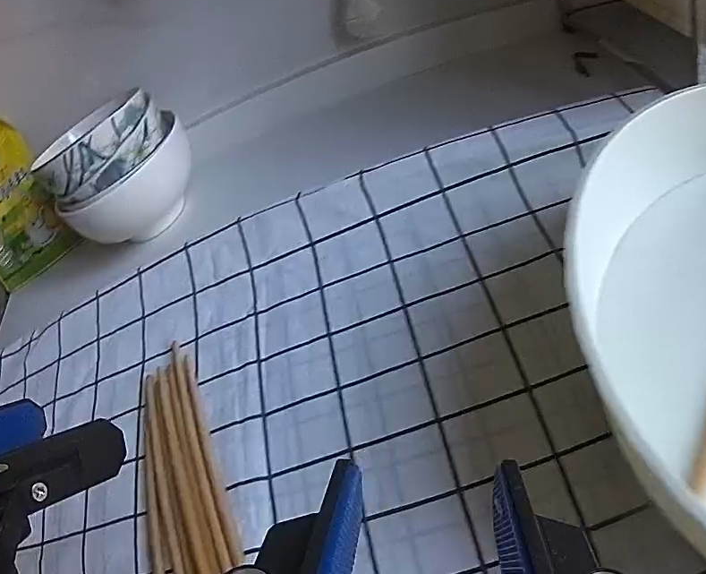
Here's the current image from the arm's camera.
- nearest pick (the basin at pixel (581, 298), point (91, 357)): the basin at pixel (581, 298)
- dist point (563, 87) to the basin at pixel (581, 298): 12.3 in
- point (335, 89)–point (554, 494) distance: 16.9 in
- point (554, 494) depth estimate: 8.7 in
- true distance point (451, 379) to point (237, 103): 14.7 in
- measured depth of point (563, 87): 16.8 in
